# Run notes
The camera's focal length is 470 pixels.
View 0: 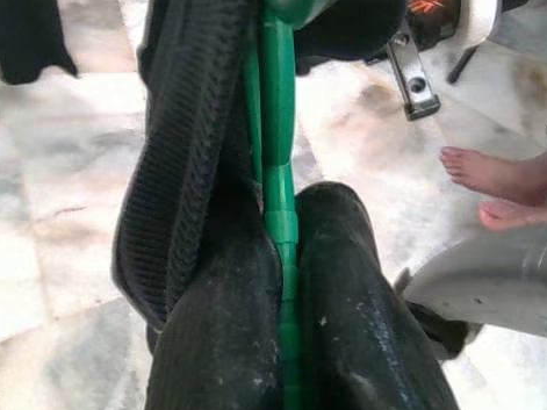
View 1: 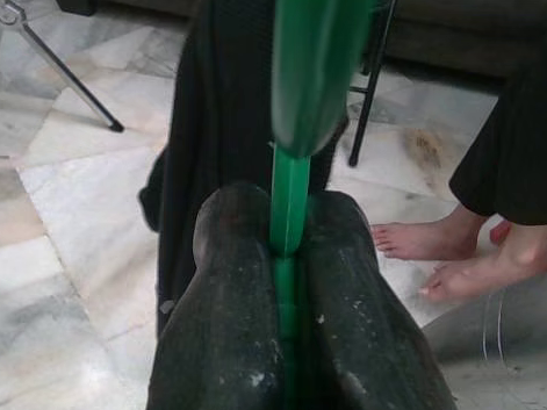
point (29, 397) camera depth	75.6cm
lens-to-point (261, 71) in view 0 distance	8.0cm
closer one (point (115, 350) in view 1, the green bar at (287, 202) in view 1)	the green bar at (287, 202) in view 1
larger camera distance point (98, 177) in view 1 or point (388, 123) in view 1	point (388, 123) in view 1
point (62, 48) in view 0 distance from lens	82.5cm
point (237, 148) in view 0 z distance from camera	8.6cm
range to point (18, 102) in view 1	121.4cm
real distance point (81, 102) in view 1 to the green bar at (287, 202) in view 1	131.1cm
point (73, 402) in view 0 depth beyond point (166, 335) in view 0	67.4cm
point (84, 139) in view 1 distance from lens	114.9cm
